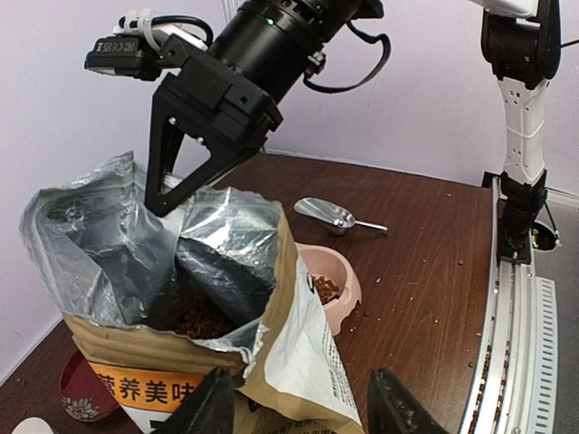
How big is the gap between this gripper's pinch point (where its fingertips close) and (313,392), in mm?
59

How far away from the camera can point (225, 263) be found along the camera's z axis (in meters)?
0.191

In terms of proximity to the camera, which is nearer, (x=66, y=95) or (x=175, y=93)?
(x=175, y=93)

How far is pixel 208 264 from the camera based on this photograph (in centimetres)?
19.7

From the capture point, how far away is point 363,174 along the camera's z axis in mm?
761

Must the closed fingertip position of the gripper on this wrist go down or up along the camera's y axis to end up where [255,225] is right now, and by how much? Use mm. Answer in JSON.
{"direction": "up", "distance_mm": 53}

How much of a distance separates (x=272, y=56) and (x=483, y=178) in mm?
750

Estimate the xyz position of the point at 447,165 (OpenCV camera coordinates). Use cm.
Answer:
(39.7, -16.2, 73.1)

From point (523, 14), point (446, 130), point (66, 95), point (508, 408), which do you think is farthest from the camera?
point (446, 130)

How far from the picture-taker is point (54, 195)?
0.132 metres

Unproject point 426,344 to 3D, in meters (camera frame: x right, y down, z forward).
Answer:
(0.179, 0.165, 0.376)

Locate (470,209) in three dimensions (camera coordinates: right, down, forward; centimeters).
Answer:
(37.7, -3.7, 58.9)

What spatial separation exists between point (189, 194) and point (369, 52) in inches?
26.53

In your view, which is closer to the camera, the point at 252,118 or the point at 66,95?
the point at 252,118

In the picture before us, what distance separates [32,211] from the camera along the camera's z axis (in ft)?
0.374

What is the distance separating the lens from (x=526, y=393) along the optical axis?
0.911 feet

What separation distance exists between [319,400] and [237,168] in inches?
31.92

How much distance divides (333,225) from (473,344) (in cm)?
31.8

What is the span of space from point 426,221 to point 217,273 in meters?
0.497

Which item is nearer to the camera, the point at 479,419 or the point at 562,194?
the point at 479,419

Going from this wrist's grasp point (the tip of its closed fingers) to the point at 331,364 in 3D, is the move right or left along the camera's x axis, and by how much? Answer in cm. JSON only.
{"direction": "right", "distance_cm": 2.0}

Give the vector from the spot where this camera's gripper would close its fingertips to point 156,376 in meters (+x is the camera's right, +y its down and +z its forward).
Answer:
(-0.055, 0.005, 0.006)

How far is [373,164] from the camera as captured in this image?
84.7 cm

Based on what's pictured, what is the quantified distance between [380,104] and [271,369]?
29.46 inches

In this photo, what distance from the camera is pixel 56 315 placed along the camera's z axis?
499 millimetres

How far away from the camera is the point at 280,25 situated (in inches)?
5.40

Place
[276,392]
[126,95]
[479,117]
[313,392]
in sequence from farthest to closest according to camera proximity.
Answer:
[479,117] > [126,95] > [313,392] > [276,392]
